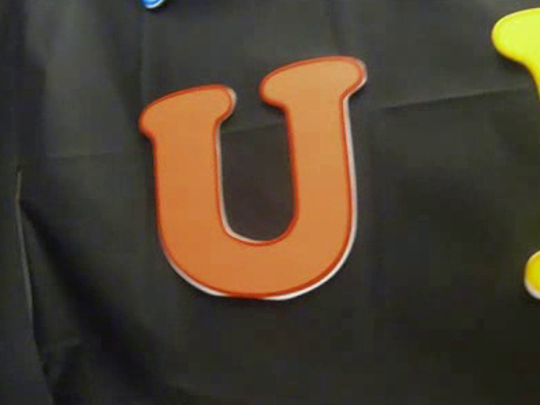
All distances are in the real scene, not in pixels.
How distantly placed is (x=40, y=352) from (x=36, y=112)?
46.5cm

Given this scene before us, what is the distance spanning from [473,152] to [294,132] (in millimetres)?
199

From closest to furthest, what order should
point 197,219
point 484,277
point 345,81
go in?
1. point 484,277
2. point 345,81
3. point 197,219

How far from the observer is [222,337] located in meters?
0.533

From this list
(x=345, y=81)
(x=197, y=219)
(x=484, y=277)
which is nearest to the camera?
(x=484, y=277)

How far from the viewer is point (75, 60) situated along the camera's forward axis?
2.075 ft

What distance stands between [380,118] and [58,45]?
0.551m

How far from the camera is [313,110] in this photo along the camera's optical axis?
0.478 m

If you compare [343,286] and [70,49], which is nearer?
[343,286]

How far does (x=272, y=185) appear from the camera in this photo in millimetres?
505

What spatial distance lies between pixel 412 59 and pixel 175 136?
12.61 inches

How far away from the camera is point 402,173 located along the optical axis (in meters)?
0.429

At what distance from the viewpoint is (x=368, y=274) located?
0.446m

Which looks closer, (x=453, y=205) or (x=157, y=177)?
(x=453, y=205)

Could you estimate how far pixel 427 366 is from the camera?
1.342 ft

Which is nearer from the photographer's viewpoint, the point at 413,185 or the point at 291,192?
the point at 413,185

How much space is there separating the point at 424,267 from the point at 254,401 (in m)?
0.291

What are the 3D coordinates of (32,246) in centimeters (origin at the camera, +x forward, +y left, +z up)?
(63.4, 38.6, -7.7)

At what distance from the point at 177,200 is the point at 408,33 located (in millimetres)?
370

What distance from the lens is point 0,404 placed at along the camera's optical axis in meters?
0.554

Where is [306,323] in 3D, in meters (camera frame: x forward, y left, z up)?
(0.479, -0.045, -0.154)

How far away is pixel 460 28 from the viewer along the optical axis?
0.391 meters

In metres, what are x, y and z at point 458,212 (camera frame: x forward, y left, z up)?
(0.400, -0.185, -0.007)
